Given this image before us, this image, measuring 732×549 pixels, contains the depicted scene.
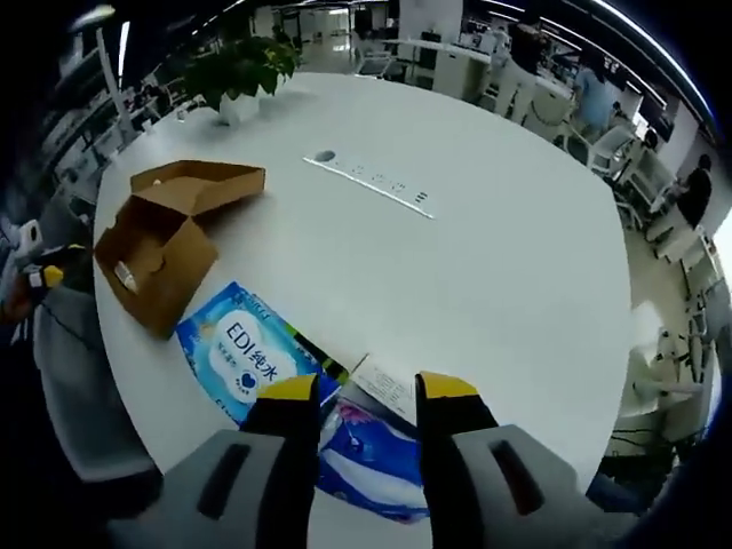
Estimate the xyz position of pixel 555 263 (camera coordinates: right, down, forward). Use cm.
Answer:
(30.2, -1.1, 30.1)

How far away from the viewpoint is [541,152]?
18.88 inches

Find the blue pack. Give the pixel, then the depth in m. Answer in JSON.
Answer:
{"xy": [246, 355], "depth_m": 0.208}

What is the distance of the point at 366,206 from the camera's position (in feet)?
1.180

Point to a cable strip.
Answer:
[378, 185]

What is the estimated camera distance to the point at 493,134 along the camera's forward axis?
0.504 meters

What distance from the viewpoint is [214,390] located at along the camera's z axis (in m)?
0.186

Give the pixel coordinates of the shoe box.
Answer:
[160,246]

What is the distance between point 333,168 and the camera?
413mm

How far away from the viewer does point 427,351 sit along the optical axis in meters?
0.249

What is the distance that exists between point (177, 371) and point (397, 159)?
508mm

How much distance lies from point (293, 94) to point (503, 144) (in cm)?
73.7

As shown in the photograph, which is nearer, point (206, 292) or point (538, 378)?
point (538, 378)

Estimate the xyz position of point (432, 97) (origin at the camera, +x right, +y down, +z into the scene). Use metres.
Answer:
(0.219, -0.574, 0.631)

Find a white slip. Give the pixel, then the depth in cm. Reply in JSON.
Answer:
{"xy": [389, 387], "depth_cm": 17.6}

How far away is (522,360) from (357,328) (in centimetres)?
20.6

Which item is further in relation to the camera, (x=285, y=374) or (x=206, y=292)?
(x=206, y=292)

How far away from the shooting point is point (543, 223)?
34.3 centimetres

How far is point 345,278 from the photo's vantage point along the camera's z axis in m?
0.297

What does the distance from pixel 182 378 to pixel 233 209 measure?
0.289 metres

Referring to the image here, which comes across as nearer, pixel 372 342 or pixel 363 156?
pixel 372 342
